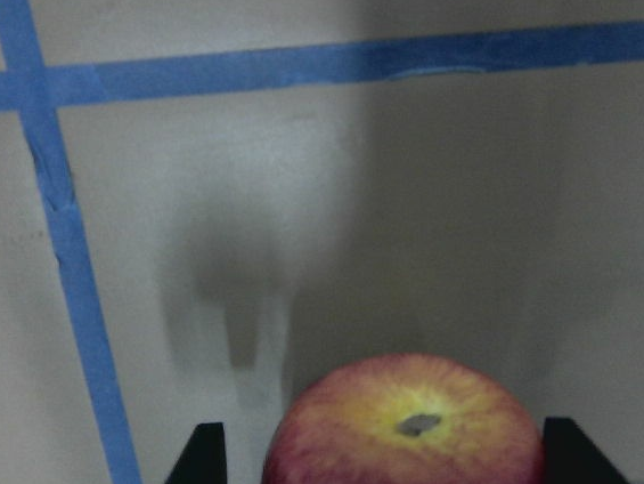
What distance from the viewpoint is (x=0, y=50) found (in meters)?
0.142

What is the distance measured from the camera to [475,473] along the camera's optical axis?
0.401 ft

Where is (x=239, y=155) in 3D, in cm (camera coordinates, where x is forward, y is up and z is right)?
(15.4, 2.5, -2.3)

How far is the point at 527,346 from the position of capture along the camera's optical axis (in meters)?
0.178

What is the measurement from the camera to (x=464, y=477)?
12.1cm

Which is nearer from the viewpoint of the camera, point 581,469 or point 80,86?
point 581,469

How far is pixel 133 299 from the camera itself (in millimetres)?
171

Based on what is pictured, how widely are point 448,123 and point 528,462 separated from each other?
0.091m

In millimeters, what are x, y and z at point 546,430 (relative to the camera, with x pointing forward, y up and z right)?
(133, -48, 57)

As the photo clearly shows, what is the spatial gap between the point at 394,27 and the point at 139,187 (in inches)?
3.33

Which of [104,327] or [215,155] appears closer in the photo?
[215,155]

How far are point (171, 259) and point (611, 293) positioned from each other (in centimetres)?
14.1

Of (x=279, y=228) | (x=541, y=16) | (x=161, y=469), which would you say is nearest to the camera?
(x=541, y=16)

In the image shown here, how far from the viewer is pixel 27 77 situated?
0.145 meters

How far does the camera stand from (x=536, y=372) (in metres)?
0.182

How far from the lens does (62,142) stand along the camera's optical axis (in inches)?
5.98

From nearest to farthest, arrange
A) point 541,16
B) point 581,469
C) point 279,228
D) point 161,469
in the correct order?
1. point 581,469
2. point 541,16
3. point 279,228
4. point 161,469

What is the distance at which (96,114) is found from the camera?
14.9 cm

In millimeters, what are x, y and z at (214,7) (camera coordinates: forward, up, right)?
(138, 60, -28)

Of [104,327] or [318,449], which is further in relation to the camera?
[104,327]

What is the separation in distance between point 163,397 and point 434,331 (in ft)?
0.312

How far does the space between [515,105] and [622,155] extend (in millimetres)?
37
